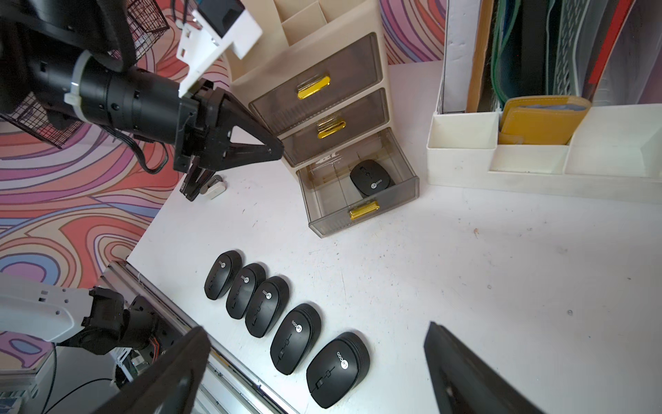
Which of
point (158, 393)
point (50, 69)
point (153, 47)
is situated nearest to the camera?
point (158, 393)

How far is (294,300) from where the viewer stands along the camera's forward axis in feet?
1.357

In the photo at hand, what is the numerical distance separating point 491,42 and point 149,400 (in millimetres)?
412

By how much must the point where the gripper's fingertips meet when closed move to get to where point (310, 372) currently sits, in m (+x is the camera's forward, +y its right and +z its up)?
(0.246, -0.015, -0.176)

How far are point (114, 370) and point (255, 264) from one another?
37.1 centimetres

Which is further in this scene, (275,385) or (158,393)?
(275,385)

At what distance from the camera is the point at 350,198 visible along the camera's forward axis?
18.15 inches

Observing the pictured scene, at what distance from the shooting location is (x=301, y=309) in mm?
380

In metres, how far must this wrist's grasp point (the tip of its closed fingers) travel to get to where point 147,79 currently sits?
0.249

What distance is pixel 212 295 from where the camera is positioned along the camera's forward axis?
0.468 m

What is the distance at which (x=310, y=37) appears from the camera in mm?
296

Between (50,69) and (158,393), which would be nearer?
(158,393)

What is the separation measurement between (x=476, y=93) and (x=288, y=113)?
0.274m

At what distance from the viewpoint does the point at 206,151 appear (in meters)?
0.243

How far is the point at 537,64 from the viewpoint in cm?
26.8

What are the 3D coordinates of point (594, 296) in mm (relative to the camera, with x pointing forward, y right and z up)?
(276, 326, -99)

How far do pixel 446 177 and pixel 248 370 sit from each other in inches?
17.75

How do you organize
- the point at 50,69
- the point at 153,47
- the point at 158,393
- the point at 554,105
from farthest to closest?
the point at 153,47, the point at 554,105, the point at 50,69, the point at 158,393

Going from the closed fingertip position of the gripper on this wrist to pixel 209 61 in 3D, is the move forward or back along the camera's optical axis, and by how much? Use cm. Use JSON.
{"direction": "forward", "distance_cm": 10.9}

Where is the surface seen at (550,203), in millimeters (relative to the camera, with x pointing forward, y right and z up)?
(336, 333, 5)

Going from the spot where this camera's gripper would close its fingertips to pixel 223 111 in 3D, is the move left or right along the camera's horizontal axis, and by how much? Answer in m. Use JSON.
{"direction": "left", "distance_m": 0.096}

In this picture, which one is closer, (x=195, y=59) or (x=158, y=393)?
(x=158, y=393)

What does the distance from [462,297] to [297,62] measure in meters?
0.377

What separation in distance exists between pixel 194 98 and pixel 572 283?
0.472 metres

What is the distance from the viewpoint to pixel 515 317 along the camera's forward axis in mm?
293

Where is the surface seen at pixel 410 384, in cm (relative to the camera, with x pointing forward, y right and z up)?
(30.2, 11.7, -21.6)

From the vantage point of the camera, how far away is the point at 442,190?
1.325 ft
